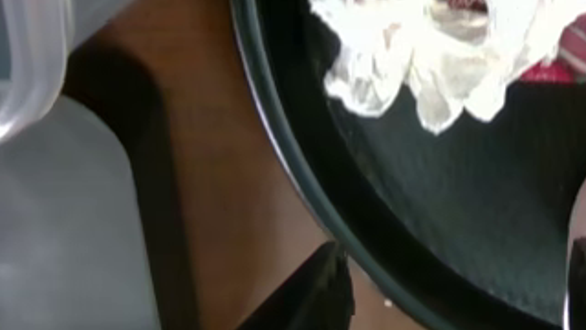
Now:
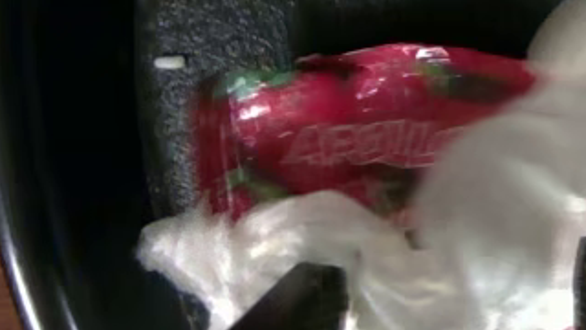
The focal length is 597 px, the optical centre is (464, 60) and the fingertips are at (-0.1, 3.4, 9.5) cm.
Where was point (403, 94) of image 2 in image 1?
out of view
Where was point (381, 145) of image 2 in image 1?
out of view
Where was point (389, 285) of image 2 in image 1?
[442, 24]
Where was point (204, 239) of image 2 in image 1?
out of view
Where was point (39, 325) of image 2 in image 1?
[260, 39]
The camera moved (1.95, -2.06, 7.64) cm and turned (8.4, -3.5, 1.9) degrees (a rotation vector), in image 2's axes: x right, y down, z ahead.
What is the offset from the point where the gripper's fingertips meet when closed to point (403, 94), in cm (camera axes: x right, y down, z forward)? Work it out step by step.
Same point in image 1: out of view, so can't triangulate
Estimated depth ≈ 9.9 cm
Right of the camera = (x - centre x) × depth / focal length = (403 - 464) × 9.9 / 597 = -1.0 cm
Down from the camera = (y - centre y) × depth / focal length = (94 - 60) × 9.9 / 597 = 0.6 cm
From the fingertips = (right, down, depth) - fingertips = (-1.0, 0.6, 9.9) - (-0.1, 3.4, 9.5) = (-0.9, -2.8, 0.4) cm
Is that point where the fingertips would close? no
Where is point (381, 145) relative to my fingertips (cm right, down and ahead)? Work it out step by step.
Same point in image 1: out of view, so can't triangulate
Estimated depth ≈ 9.9 cm
Right of the camera = (x - centre x) × depth / focal length = (381 - 464) × 9.9 / 597 = -1.4 cm
Down from the camera = (y - centre y) × depth / focal length = (145 - 60) × 9.9 / 597 = 1.4 cm
From the fingertips = (right, down, depth) - fingertips = (-1.4, 1.4, 9.9) - (-0.1, 3.4, 9.5) = (-1.3, -2.0, 0.4) cm
Is that point where the fingertips would close? maybe
